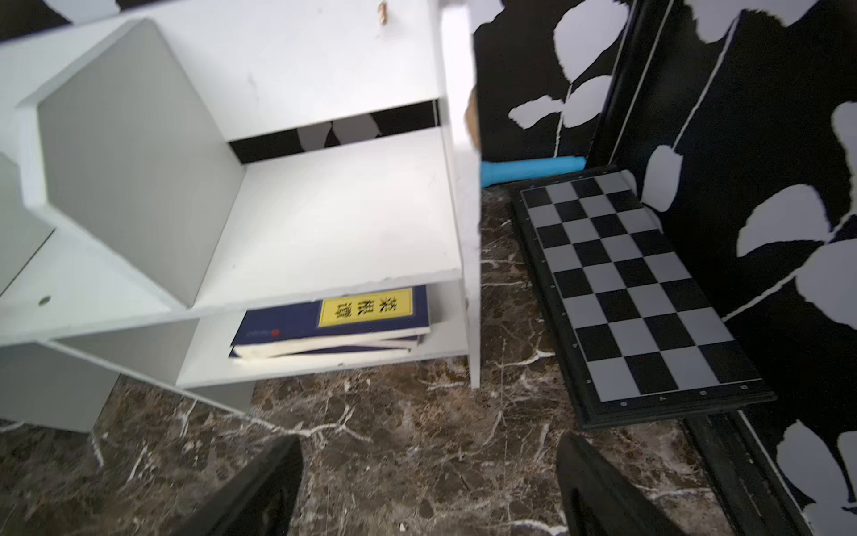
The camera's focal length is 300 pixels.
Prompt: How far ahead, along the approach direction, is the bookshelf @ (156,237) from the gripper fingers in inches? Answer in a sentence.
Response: To be level with the bookshelf @ (156,237), the gripper must still advance 4.3 inches.

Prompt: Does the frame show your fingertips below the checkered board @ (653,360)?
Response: Yes.

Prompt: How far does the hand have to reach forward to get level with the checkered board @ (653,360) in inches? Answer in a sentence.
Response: Along the tool axis, the checkered board @ (653,360) sits beyond the tool tip by 7.8 inches.

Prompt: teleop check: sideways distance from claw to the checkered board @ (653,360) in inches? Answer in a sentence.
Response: To line the gripper up with the checkered board @ (653,360), it needs to move 9.9 inches right.

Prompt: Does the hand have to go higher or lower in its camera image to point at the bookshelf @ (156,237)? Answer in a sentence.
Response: The gripper, to aim squarely at the bookshelf @ (156,237), must move in the image up.

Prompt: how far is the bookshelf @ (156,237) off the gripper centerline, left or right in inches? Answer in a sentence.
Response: Taken left-right from the claw, the bookshelf @ (156,237) is located 6.5 inches left.

